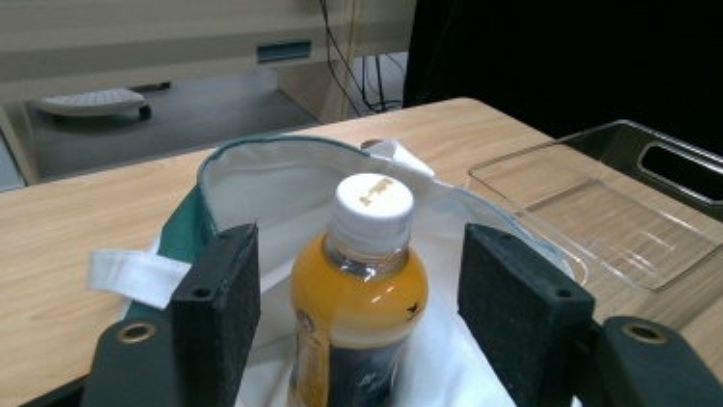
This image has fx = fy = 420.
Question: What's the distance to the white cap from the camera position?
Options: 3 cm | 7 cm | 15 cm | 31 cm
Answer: 15 cm

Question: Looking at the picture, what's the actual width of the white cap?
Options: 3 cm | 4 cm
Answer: 3 cm

